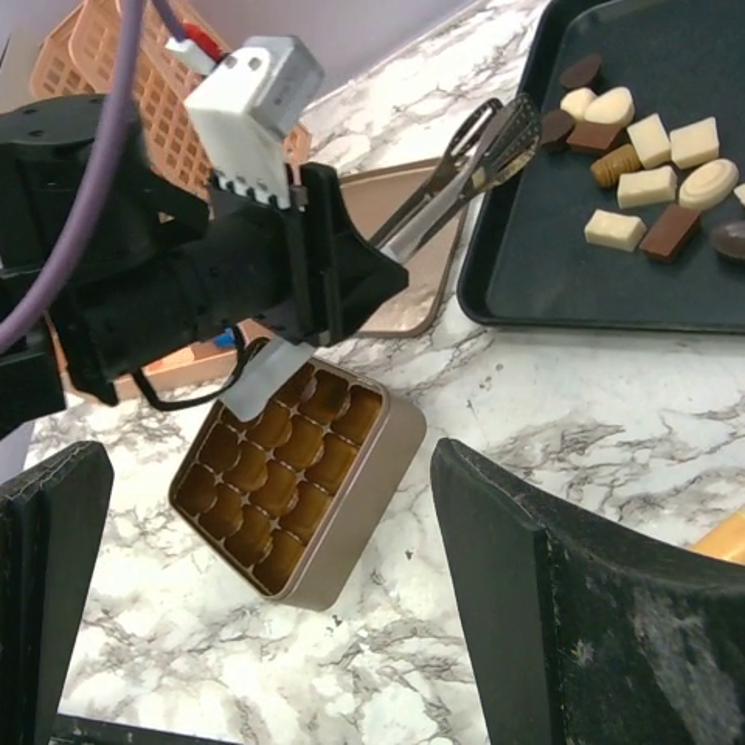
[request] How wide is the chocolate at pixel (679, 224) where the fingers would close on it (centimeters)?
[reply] 2.5 cm
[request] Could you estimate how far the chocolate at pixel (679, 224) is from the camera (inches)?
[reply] 15.8 in
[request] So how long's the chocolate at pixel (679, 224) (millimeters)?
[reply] 40 mm
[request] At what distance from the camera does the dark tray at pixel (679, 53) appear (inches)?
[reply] 18.4 in
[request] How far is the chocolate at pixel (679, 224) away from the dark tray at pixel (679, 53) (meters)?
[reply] 0.170 m
